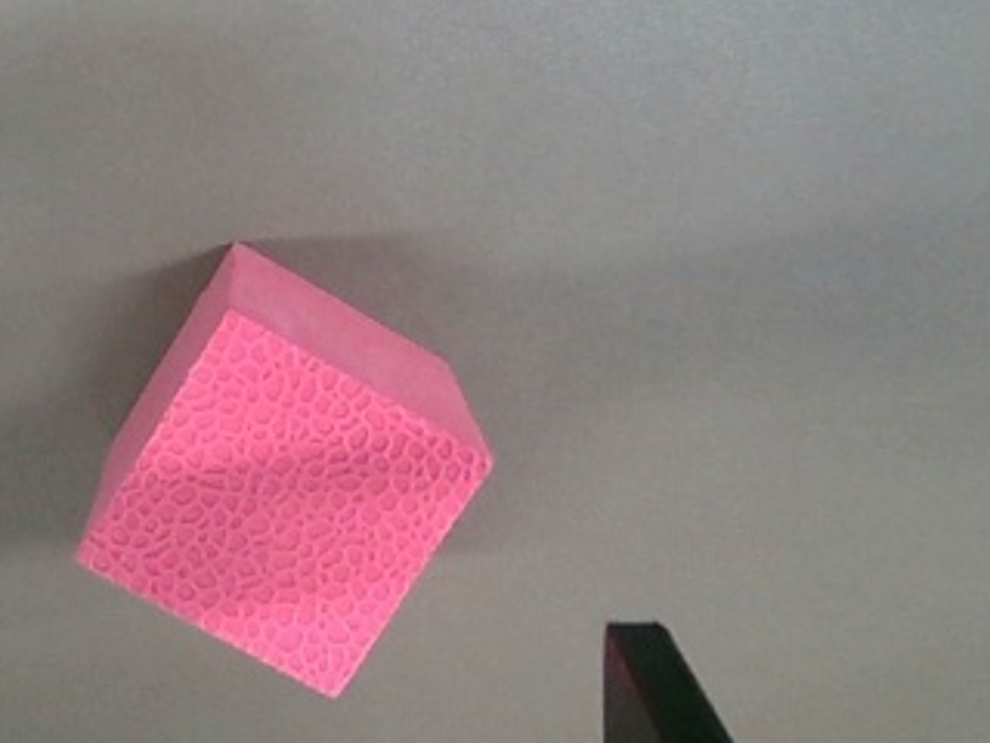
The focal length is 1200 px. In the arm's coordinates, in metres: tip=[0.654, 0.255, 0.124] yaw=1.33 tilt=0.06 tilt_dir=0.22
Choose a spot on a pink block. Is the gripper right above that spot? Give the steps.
Pink block: at (301, 453)
Where the gripper would land: (263, 467)
Offset right in the picture: about 0.008 m
Offset up in the picture: about 0.003 m
Picture right, in the arm's axes = (cos(yaw), sin(yaw)) = (cos(1.33), sin(1.33)) = (0.238, 0.971)
Picture up, in the arm's axes = (-sin(yaw), cos(yaw)) = (-0.971, 0.238)
Move = offset right * picture right + offset up * picture up = 0.008 * (0.238, 0.971) + 0.003 * (-0.971, 0.238) = (-0.001, 0.008) m
Target = tip + move = (0.654, 0.255) + (-0.001, 0.008) = (0.653, 0.263) m
Distance to move = sqrt((-0.001)^2 + 0.008^2) = 0.008 m
Lined up (within 0.02 m)? 0.008 < 0.02, so yes
